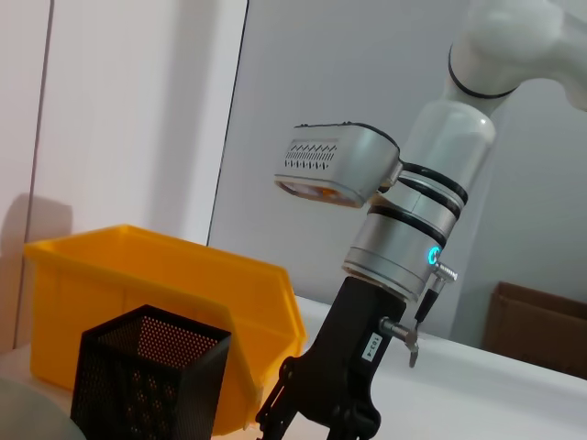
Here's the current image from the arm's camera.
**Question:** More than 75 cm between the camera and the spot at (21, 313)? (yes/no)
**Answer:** No

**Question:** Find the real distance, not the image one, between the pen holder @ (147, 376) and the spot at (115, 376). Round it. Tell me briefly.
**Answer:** Around 2 cm.

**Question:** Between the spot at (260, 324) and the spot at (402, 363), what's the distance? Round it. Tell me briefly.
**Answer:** Around 23 cm.

